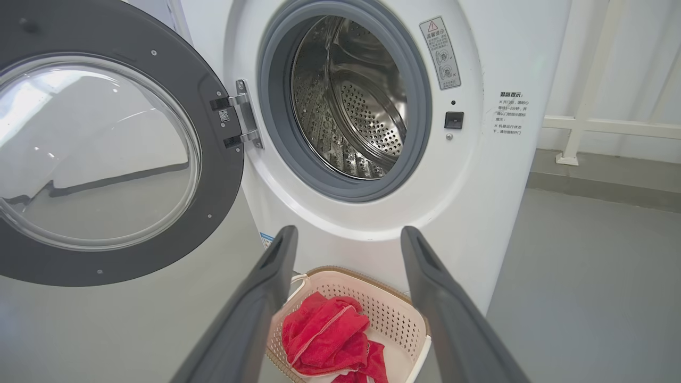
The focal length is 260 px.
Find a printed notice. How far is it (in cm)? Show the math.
Pixel: (512, 107)
Endpoints: (508, 134), (513, 92)
Size in pixels = sqrt((513 - 508)^2 + (134 - 92)^2) = 42 px
Actual size ≈ 4.4 cm
Distance = focal length * actual size / size in pixels = 260 * 4.4 / 42 = 27.2 cm
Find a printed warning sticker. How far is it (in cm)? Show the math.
Pixel: (433, 30)
Endpoints: (430, 19), (452, 87)
Size in pixels = sqrt((452 - 430)^2 + (87 - 19)^2) = 71 px
Actual size ≈ 7.9 cm
Distance = focal length * actual size / size in pixels = 260 * 7.9 / 71 = 28.9 cm
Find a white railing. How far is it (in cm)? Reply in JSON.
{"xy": [578, 124], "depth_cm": 82.8}
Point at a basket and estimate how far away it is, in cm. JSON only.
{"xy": [398, 330], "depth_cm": 49.7}
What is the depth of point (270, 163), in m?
0.560
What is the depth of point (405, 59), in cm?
31.8
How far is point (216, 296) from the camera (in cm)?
69.3
